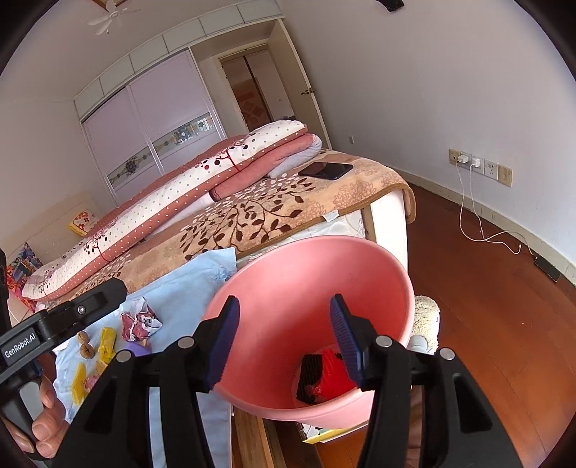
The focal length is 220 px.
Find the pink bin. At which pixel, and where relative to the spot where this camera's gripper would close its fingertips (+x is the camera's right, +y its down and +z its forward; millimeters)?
(313, 284), offset (39, 22, 185)

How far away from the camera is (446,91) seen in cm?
68.6

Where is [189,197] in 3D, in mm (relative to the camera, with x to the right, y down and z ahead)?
(-295, -146, 626)

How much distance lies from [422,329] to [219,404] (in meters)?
0.513

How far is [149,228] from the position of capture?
0.636 meters

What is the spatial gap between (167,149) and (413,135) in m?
2.540

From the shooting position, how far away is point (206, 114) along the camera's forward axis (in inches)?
84.29

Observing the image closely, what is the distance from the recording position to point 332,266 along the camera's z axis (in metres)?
0.294

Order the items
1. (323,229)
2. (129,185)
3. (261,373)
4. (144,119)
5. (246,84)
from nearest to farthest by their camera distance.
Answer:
(261,373)
(323,229)
(144,119)
(129,185)
(246,84)

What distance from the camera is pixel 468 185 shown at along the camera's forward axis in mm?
865

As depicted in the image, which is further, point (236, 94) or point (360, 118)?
point (236, 94)

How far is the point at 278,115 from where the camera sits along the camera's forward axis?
3.138 meters

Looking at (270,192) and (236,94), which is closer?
(270,192)

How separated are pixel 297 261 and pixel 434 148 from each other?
1.266 meters

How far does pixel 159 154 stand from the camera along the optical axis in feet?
7.303

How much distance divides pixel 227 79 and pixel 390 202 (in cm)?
324.3

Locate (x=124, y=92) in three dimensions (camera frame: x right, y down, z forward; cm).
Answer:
(-202.4, -190.2, 170.0)

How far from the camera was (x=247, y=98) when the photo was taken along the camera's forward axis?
2909 millimetres
